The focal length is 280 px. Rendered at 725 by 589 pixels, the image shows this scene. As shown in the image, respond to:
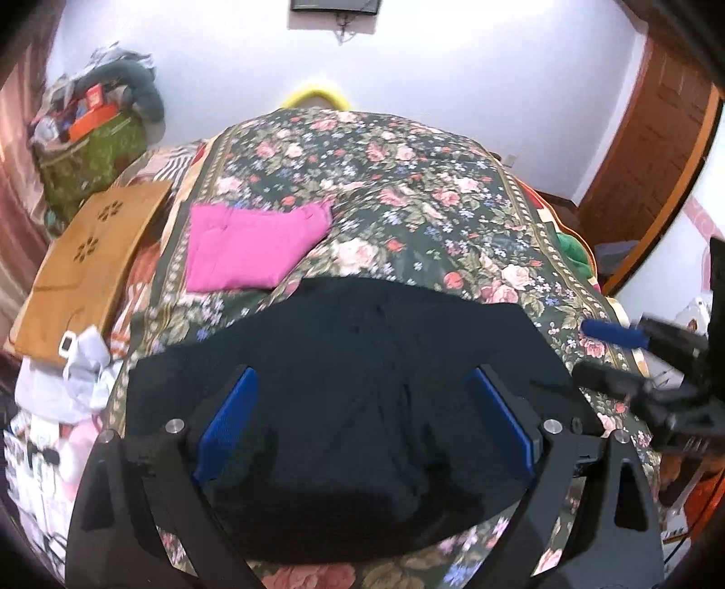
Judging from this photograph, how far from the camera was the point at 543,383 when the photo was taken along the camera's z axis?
21.7 centimetres

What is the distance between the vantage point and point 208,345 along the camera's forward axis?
0.251 meters

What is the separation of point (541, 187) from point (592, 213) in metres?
0.519

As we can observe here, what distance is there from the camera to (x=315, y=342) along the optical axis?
236 mm

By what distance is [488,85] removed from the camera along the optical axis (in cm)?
113.8

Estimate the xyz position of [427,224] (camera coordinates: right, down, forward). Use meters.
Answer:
(0.094, -0.099, 0.393)

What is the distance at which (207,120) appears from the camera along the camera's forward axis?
110.9 cm

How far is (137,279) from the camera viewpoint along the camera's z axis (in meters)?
0.402

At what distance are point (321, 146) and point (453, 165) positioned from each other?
313 millimetres

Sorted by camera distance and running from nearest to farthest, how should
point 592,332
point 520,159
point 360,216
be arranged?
point 592,332 < point 360,216 < point 520,159

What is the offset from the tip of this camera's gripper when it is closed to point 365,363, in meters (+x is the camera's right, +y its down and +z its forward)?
(0.002, 0.023, 0.090)

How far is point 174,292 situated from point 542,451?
0.425 m

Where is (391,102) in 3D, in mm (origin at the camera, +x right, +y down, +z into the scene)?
(147, -1004, 1224)

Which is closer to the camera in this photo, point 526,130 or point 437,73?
point 437,73

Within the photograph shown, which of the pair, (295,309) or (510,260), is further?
(510,260)

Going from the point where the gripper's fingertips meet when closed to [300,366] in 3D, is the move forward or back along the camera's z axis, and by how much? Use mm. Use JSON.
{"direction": "forward", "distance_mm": 88}

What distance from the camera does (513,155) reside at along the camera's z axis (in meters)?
1.529

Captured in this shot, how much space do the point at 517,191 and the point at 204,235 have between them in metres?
0.639

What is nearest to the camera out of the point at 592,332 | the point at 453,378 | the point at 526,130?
the point at 592,332

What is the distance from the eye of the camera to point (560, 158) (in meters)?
1.531

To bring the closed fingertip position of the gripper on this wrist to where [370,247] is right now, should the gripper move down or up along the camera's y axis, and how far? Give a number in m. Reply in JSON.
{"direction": "up", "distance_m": 0.091}

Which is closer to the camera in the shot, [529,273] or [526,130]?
[529,273]

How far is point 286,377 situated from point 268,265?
0.226 metres

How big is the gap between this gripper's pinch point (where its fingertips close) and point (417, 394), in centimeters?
9.9

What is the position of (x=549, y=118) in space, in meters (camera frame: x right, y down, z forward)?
(1.244, -1.155, 1.276)

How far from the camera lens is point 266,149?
0.552 meters

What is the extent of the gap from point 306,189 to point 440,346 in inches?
17.20
